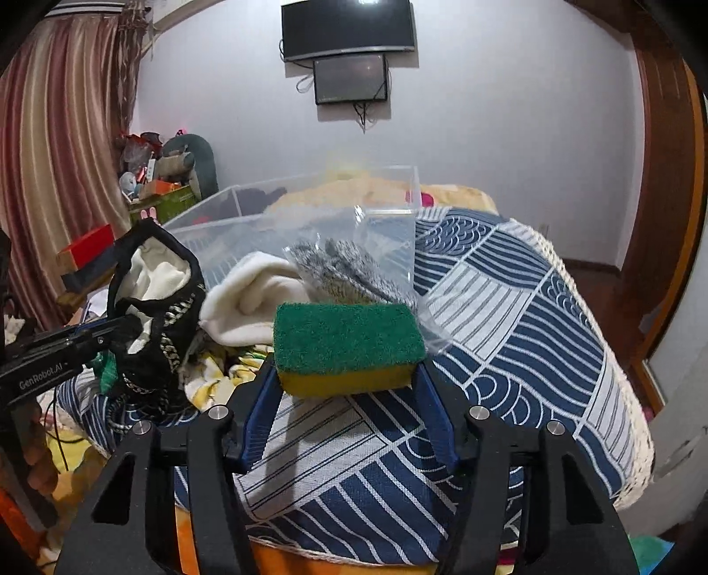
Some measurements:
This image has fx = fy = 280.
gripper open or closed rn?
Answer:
Partly open, around a sponge
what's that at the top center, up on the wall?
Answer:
It's a black flat screen, like a TV, with a smaller dark panel below it.
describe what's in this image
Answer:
A gripper is at a cluttered surface covered with a navy and white patterned cloth, with a sponge between its jaws, a clear plastic bin and assorted fabric items behind it, and a screen on the wall.
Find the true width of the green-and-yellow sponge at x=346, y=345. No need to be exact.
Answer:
0.04 m.
